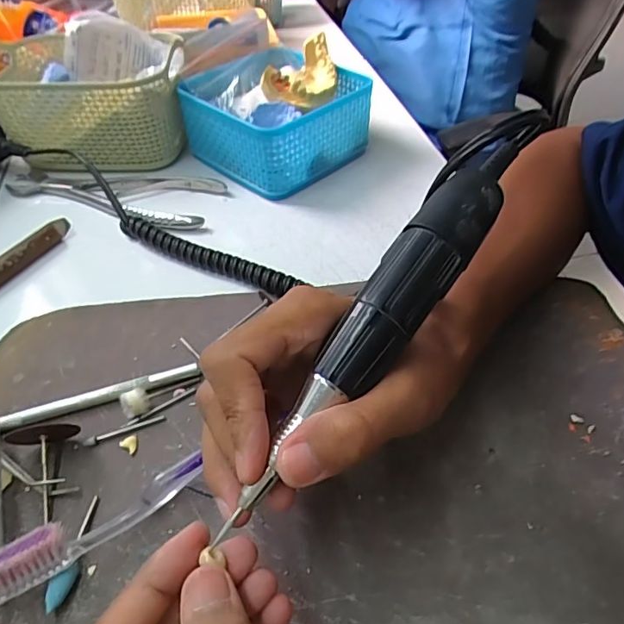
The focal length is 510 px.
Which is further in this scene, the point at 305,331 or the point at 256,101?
the point at 256,101

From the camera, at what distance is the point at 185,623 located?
0.158m

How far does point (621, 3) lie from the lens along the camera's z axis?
91.8 cm

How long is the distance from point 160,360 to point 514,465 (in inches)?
8.07

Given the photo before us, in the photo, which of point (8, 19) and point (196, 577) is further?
point (8, 19)

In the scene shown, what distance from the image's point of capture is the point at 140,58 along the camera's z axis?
0.482m

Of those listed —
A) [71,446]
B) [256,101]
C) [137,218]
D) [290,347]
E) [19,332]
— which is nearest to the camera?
[290,347]

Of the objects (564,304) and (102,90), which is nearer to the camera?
(564,304)

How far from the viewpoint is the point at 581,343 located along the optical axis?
1.007 ft

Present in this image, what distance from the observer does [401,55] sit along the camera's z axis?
1.020 m

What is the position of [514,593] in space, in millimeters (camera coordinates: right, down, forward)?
(85, 118, 213)

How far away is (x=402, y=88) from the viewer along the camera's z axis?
1040 mm

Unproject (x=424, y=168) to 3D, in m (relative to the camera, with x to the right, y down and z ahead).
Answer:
(0.102, -0.130, 0.459)

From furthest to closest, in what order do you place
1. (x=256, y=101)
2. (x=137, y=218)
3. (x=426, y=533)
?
(x=256, y=101)
(x=137, y=218)
(x=426, y=533)

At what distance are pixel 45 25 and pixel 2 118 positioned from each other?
250 mm

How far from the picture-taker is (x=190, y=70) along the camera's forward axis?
449 mm

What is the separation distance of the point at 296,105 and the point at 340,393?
1.077 feet

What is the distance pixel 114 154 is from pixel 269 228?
6.48 inches

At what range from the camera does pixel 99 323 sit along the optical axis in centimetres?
32.4

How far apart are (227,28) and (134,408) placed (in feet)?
1.209

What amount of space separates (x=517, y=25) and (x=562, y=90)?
160 millimetres

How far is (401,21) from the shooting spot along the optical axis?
97.4 centimetres

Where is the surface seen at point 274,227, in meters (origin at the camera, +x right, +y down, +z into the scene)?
(-0.029, -0.067, 0.397)
